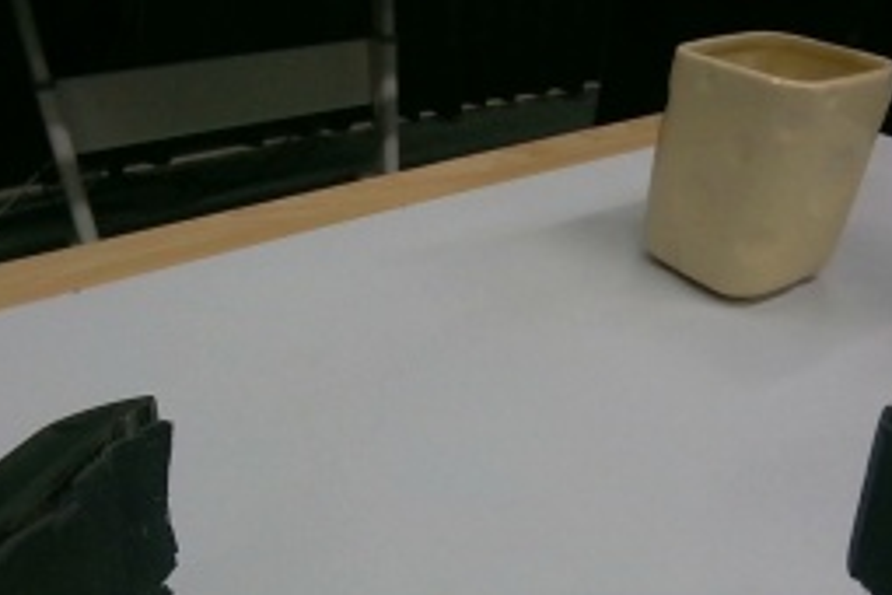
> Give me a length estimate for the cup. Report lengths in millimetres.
139 mm.
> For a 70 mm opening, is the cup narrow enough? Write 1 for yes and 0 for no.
0
